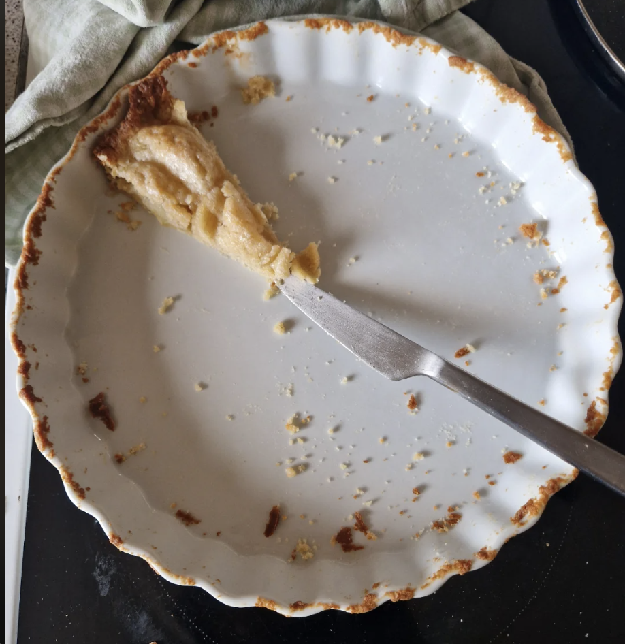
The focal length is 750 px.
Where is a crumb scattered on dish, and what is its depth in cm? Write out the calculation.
Location: (101, 410)
Edges: (94, 395), (112, 431)
Apparent size = √((112 − 94)² + (431 − 395)²) = 40 px
Real size ≈ 1.9 cm
Depth = focal length × real size ÷ apparent size = 750 × 1.9 ÷ 40 = 35.6 cm
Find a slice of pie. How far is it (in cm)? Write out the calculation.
Location: (193, 184)
Edges: (124, 118), (314, 282)
Apparent size = √((314 − 124)² + (282 − 118)²) = 251 px
Real size ≈ 11.8 cm
Depth = focal length × real size ÷ apparent size = 750 × 11.8 ÷ 251 = 35.3 cm
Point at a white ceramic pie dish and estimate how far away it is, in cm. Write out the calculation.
Location: (254, 366)
Edges: (90, 513), (552, 133)
Apparent size = √((552 − 90)² + (513 − 133)²) = 598 px
Real size ≈ 28.7 cm
Depth = focal length × real size ÷ apparent size = 750 × 28.7 ÷ 598 = 36.0 cm
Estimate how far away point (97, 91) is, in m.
0.360
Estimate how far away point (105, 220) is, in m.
0.368
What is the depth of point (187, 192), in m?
0.356
